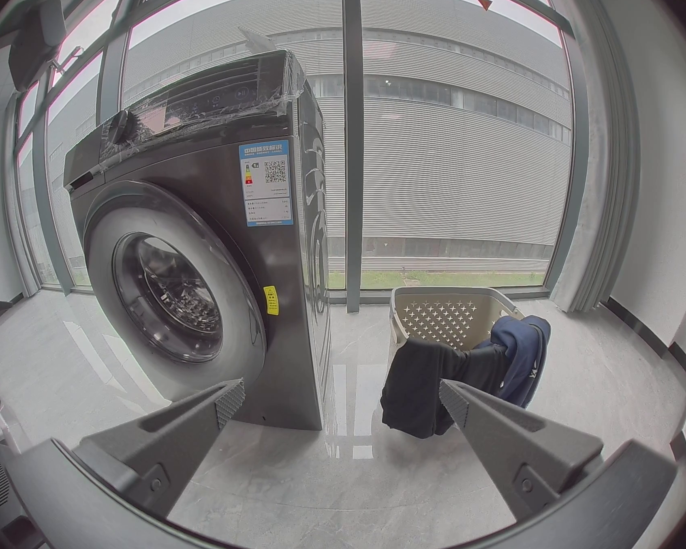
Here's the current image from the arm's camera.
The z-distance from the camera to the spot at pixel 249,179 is 24.5 centimeters.
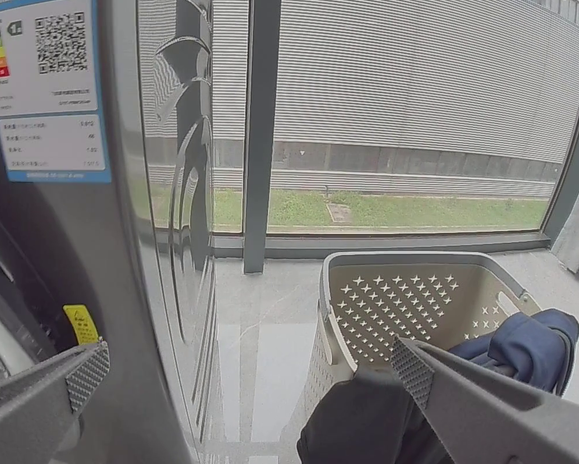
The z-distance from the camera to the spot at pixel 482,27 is 81.6 centimeters.
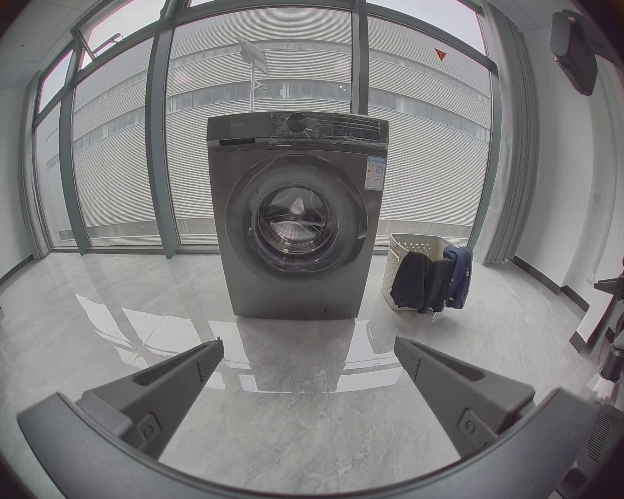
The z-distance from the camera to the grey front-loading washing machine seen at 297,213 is 62.0 centimeters.
